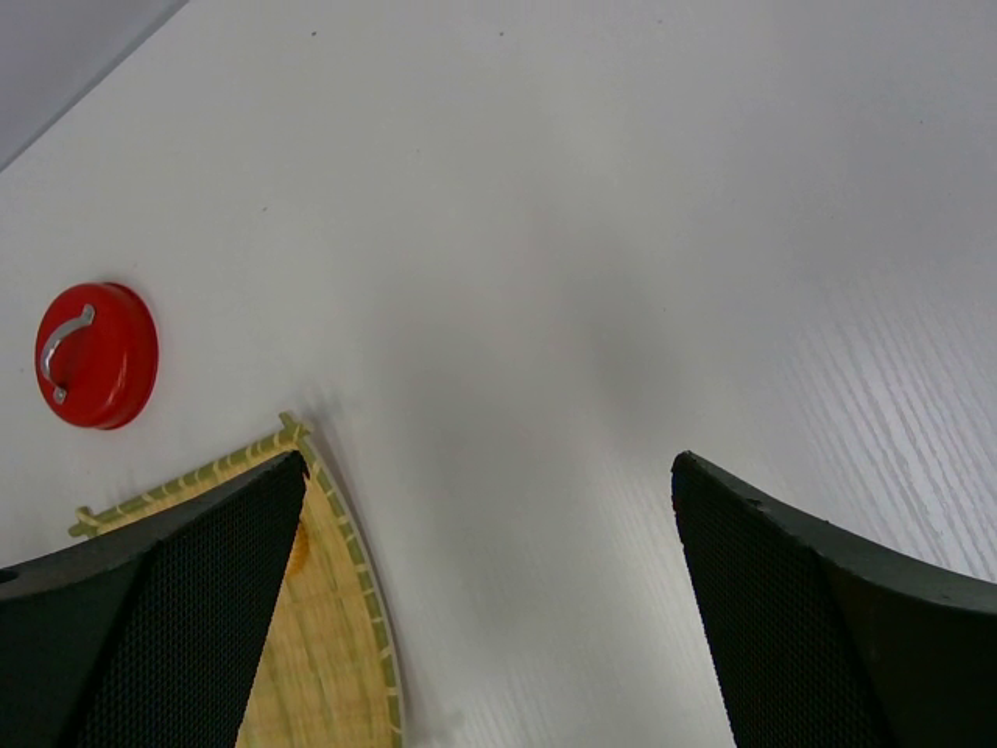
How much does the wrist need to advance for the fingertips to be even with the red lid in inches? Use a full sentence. In the gripper's forward direction, the gap from the tips to the red lid measures 8.3 inches.
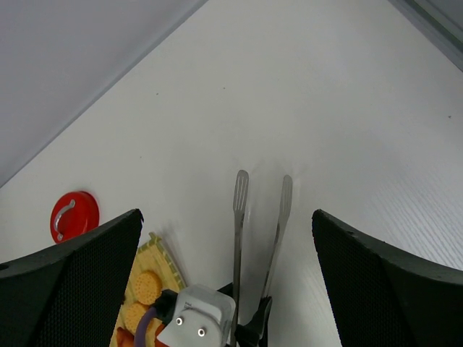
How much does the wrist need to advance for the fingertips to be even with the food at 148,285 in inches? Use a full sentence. In the gripper's forward direction, the gap from the tips to the food at 148,285 measures 2.5 inches.
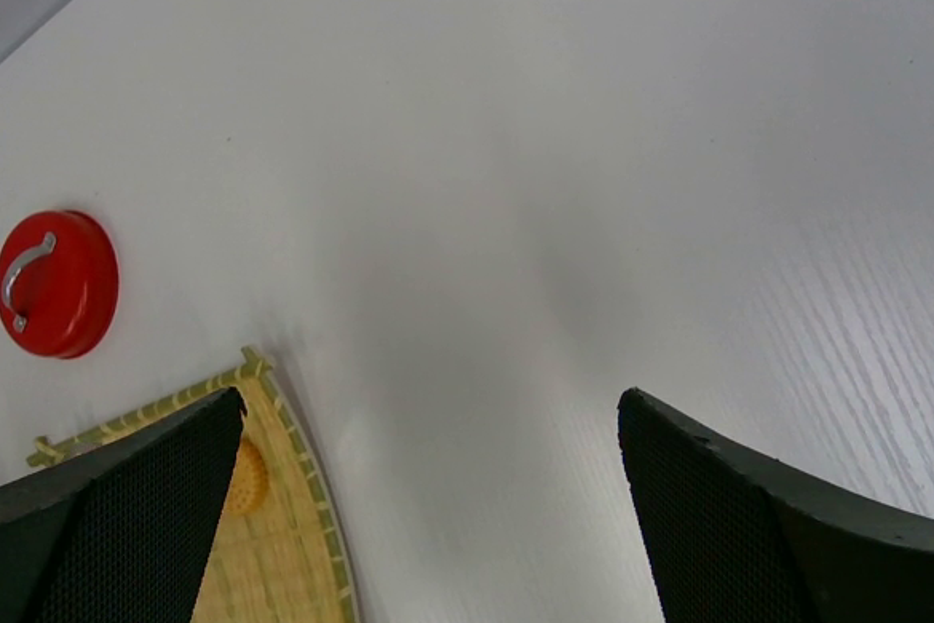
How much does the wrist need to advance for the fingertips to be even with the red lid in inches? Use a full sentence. In the gripper's forward direction, the gap from the tips to the red lid measures 8.5 inches.
